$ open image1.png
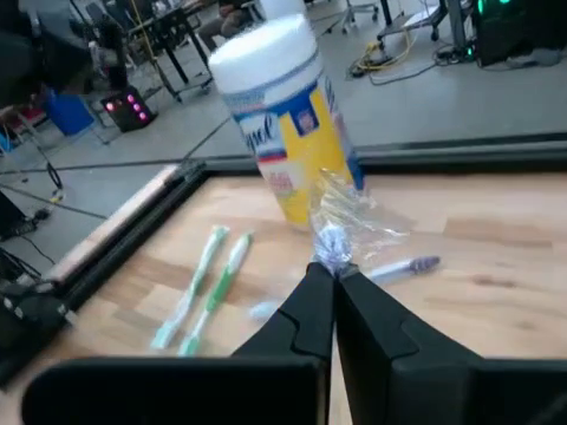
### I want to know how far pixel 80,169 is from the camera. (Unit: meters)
about 4.476 m

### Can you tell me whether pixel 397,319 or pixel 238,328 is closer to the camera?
pixel 397,319

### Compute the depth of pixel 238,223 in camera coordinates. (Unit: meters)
about 0.534 m

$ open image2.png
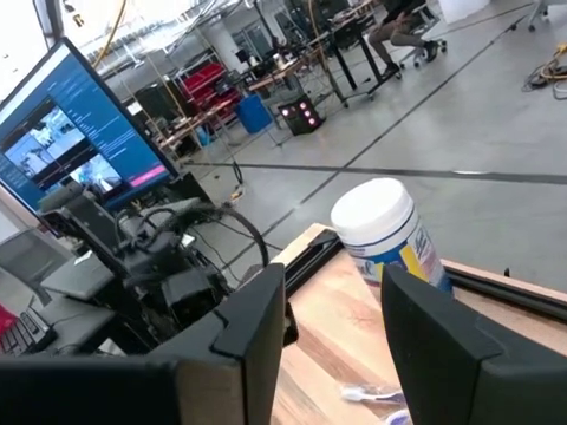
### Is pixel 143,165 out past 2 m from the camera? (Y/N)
N

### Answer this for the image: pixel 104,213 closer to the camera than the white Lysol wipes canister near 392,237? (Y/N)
N

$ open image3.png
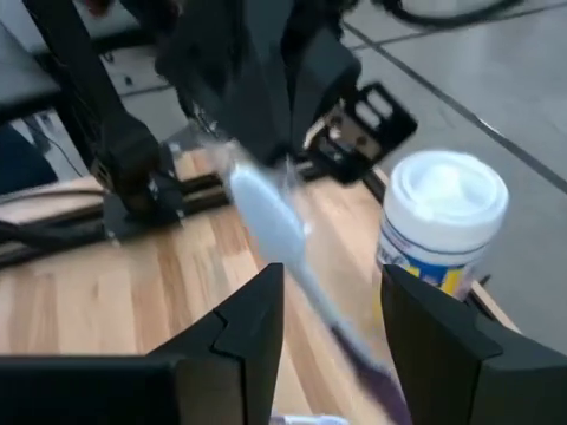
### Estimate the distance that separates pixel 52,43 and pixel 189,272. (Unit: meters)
about 0.324 m

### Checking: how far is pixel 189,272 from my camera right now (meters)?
about 0.555 m

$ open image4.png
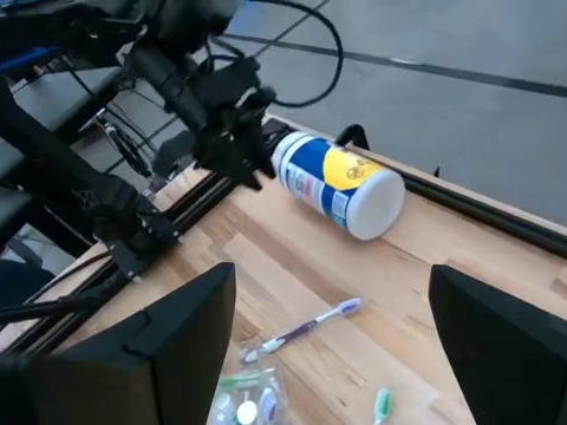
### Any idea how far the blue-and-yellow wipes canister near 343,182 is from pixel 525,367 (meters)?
about 0.479 m

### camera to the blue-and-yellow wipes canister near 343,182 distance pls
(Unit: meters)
about 0.539 m

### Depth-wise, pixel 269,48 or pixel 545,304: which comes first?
pixel 545,304

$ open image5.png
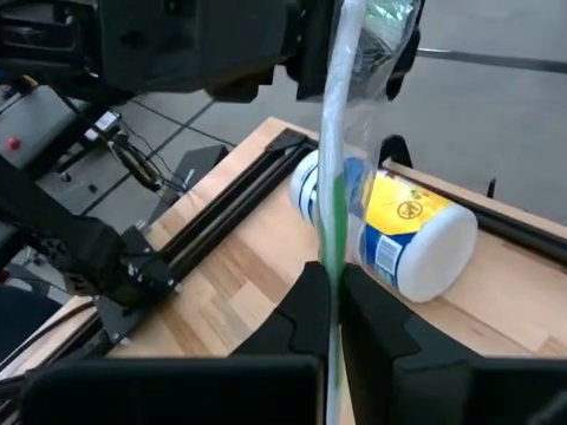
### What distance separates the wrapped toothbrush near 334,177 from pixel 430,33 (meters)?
about 2.684 m

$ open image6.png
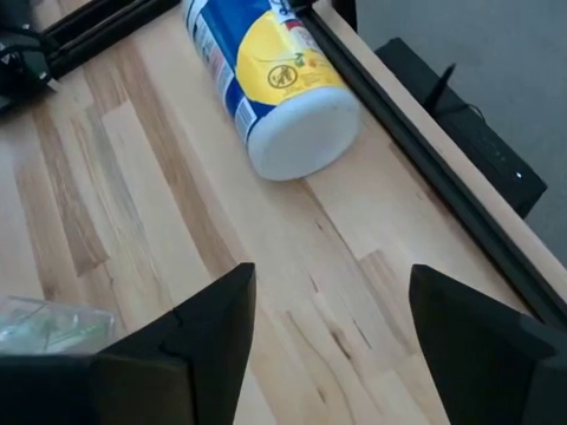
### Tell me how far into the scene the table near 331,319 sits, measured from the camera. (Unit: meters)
about 0.339 m

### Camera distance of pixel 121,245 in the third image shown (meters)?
about 0.601 m

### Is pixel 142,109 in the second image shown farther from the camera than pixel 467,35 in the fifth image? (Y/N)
Y

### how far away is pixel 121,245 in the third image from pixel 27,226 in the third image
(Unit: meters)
about 0.127 m

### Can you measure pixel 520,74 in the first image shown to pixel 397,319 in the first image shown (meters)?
about 2.795 m

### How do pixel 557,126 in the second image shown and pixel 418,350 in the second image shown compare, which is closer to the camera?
pixel 418,350 in the second image shown

